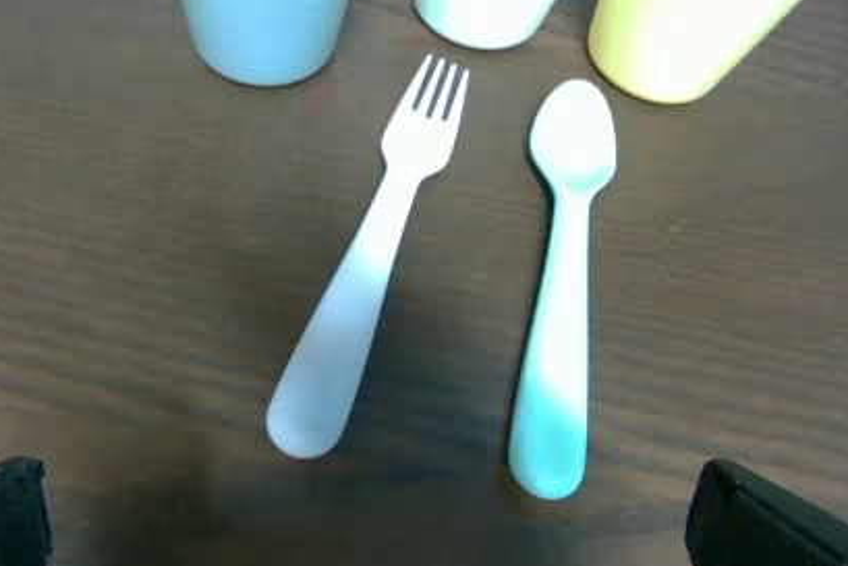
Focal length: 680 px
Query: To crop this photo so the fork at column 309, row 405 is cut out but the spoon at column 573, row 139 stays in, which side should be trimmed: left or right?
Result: left
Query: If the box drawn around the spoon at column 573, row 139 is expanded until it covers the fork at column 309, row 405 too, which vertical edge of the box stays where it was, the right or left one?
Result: right
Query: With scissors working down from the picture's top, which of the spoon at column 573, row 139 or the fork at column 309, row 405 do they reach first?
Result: the spoon
